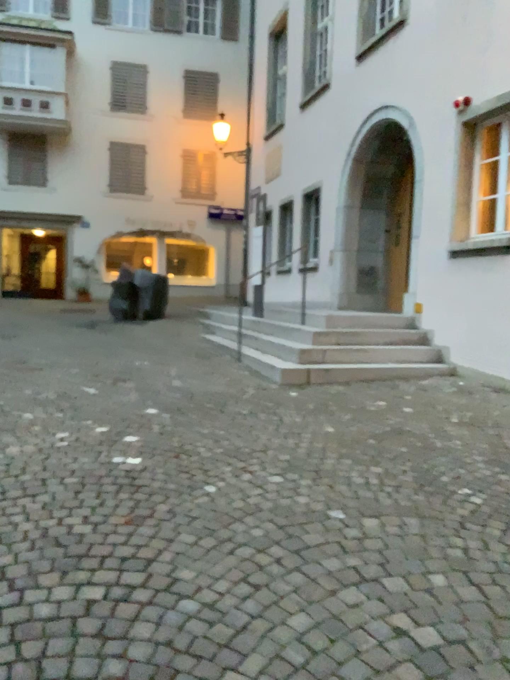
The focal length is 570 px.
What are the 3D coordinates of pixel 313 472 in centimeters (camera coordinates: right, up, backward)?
(36, -86, -349)

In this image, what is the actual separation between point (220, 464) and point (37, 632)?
5.58 feet

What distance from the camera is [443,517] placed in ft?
9.63

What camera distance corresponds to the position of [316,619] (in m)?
2.12

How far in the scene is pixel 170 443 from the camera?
3941 millimetres

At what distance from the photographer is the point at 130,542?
262 centimetres

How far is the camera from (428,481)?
340cm

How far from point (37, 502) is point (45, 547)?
0.49 metres

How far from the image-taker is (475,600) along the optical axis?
225 cm

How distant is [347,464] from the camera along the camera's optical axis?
11.9 feet

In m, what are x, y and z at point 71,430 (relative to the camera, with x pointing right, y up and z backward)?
(-1.32, -0.71, -4.15)

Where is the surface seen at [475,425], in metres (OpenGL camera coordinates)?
(1.73, -0.72, -4.47)

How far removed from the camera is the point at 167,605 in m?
2.18

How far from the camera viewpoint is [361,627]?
6.83ft

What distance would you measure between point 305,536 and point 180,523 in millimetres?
615

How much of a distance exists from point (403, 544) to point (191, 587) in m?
1.01
